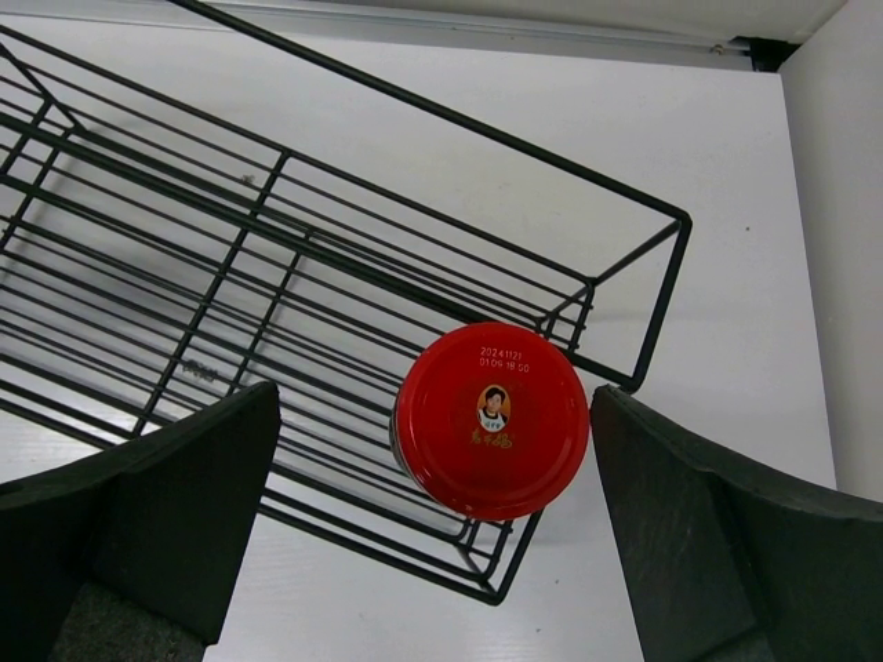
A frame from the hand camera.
How much more must the gripper move forward for its fingers to be level with the red lid seen at (491, 410) (cm)? Leave out the unit. -> 1.5
Left or right: where is the red lid seen at (491, 410) relative to the jaws? -> right
